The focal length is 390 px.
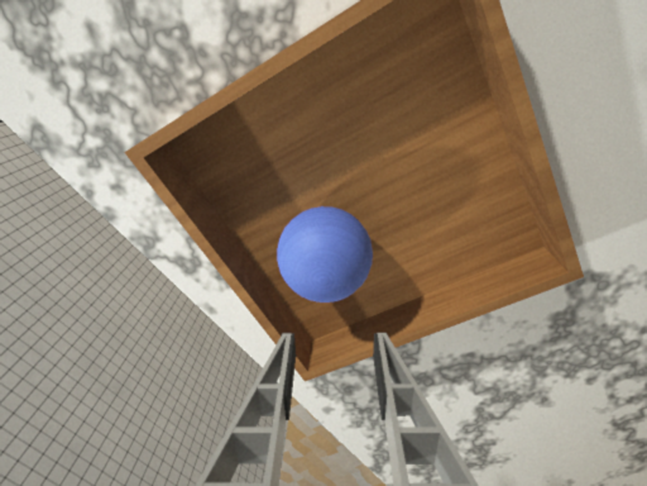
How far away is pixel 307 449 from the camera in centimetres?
149.0

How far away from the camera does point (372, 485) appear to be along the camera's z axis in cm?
157.7

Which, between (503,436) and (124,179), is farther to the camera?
(503,436)

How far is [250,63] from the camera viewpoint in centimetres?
21.6

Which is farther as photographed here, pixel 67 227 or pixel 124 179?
pixel 67 227

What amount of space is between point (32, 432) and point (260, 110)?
20.11 inches

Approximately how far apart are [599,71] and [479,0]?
0.300ft

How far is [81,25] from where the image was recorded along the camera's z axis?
0.21 metres

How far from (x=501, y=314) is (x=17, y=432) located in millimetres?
554

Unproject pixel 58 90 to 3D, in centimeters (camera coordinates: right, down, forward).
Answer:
(-15.3, -8.8, 22.7)

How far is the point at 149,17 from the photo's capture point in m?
0.21

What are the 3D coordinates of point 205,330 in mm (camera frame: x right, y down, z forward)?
(-250, 186, 830)

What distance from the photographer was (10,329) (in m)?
0.52

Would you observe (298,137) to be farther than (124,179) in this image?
No

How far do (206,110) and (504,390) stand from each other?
0.31m

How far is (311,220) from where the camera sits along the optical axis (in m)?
0.21

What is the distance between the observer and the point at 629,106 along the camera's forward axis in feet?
0.71
